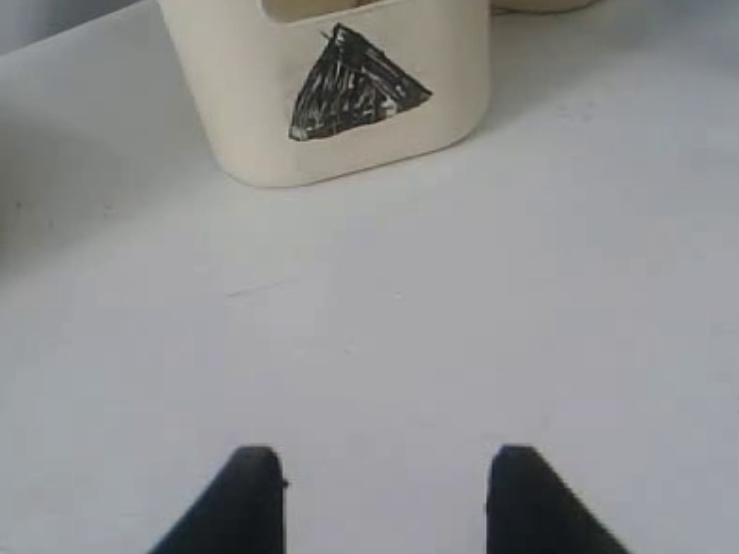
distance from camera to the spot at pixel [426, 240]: 17 inches
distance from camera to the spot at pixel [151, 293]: 17 inches
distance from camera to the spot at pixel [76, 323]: 17 inches
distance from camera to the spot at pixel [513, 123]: 20 inches
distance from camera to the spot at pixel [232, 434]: 14 inches
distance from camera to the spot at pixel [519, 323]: 15 inches
